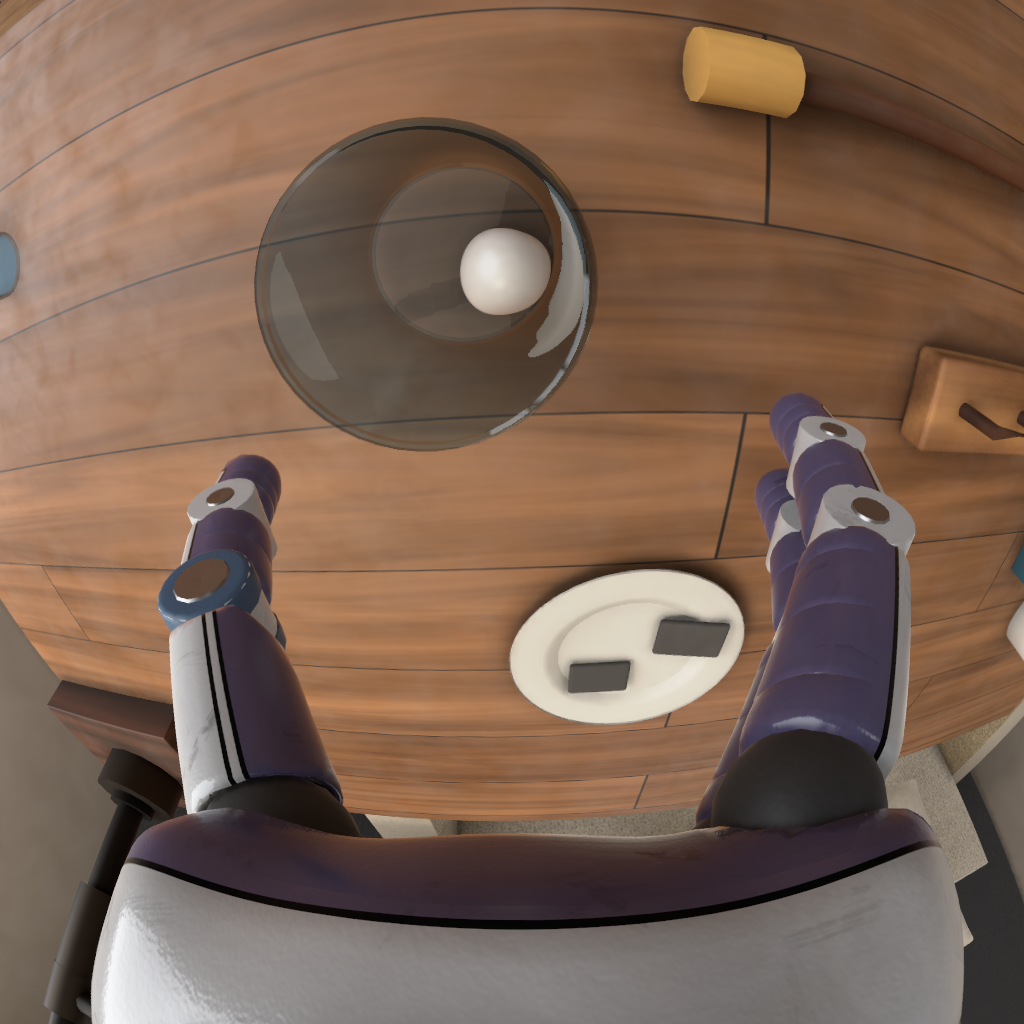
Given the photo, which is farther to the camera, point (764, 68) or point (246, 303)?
point (246, 303)

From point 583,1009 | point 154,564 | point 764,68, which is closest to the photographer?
point 583,1009

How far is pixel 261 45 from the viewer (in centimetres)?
13.8

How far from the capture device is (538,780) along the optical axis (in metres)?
0.470

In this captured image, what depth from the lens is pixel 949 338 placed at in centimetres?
20.9

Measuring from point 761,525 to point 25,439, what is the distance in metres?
0.526

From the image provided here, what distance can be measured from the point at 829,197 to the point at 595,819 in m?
1.502

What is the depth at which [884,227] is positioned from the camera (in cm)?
18.0

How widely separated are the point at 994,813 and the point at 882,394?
3.465m

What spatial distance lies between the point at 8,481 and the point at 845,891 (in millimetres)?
511

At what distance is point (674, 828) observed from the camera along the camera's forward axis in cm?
119.9

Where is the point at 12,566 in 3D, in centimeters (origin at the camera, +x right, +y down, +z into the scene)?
(-50.1, 5.5, 32.3)

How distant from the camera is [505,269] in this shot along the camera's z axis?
0.172m

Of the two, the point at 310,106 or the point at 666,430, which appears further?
the point at 666,430

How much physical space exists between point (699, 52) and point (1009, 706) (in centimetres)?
97.7

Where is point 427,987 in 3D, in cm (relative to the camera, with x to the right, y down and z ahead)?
(-0.5, 2.8, 2.0)

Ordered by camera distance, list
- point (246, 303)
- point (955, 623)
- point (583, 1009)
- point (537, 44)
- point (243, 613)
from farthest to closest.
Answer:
point (955, 623) > point (246, 303) > point (537, 44) > point (243, 613) > point (583, 1009)

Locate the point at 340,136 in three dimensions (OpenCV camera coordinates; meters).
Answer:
(-0.076, -0.167, 0.170)

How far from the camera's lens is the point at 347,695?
38.7 centimetres

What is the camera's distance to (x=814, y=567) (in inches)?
2.45

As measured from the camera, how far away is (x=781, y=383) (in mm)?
235

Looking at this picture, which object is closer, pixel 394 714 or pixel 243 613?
pixel 243 613

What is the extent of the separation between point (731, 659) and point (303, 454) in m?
0.324
